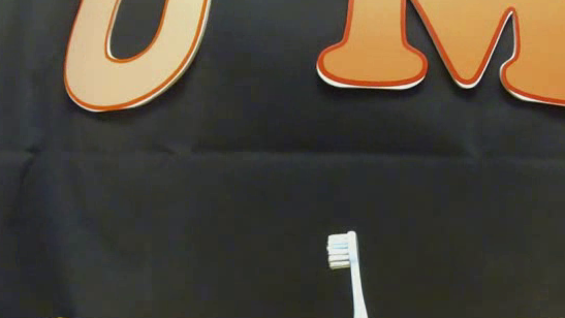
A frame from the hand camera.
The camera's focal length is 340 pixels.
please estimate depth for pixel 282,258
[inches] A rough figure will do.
15 in

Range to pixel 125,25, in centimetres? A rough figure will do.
41 cm

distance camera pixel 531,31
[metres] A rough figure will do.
0.31 m

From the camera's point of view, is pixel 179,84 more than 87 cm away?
No

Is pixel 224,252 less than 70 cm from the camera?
Yes

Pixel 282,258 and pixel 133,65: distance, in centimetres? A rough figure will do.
35 cm

